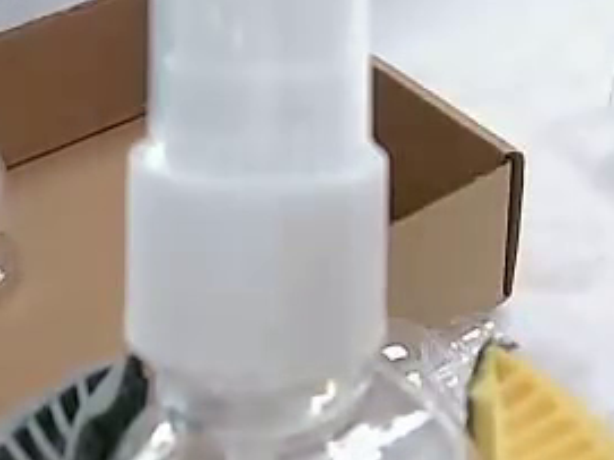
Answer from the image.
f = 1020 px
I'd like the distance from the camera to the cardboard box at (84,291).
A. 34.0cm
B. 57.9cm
A
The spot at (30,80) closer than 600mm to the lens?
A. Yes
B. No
A
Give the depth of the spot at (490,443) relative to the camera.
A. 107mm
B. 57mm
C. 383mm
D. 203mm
A
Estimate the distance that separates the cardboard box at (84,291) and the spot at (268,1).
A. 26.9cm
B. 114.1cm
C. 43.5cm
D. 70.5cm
A
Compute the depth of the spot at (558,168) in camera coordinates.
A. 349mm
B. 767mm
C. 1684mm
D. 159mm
A
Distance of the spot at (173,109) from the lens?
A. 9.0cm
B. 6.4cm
A
